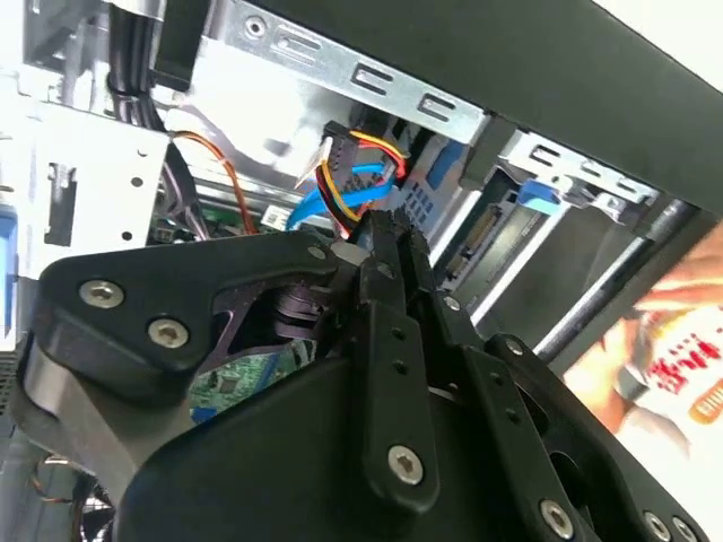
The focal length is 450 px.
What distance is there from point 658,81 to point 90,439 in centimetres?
17.5

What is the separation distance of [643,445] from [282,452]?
0.809 m

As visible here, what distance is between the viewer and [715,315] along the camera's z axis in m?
0.646

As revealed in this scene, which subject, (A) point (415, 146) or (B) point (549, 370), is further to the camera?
(A) point (415, 146)

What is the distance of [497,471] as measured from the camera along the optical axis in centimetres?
7.2

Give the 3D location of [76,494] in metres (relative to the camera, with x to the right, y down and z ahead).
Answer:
(-0.217, 0.173, 0.339)

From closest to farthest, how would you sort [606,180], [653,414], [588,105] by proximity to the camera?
1. [588,105]
2. [606,180]
3. [653,414]

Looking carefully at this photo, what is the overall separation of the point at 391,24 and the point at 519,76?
42mm

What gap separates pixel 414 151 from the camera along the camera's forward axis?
0.767 ft

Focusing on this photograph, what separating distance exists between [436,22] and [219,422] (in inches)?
4.18

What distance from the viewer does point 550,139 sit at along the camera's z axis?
145 mm

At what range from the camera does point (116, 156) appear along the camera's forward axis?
125 mm

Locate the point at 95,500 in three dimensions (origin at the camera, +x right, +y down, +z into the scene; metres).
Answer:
(-0.205, 0.180, 0.344)

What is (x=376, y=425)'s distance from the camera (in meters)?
0.066

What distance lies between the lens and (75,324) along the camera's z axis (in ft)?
0.207

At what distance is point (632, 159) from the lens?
15.7 centimetres

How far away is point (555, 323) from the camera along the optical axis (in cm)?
22.8

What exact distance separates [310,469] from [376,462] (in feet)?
0.034

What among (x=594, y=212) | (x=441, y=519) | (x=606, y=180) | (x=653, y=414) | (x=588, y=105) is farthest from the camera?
(x=653, y=414)

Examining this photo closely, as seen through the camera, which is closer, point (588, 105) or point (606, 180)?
point (588, 105)

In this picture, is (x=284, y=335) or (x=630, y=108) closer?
(x=284, y=335)

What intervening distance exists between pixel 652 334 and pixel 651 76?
696mm

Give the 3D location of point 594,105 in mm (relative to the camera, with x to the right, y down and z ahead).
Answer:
(74, -52, 140)
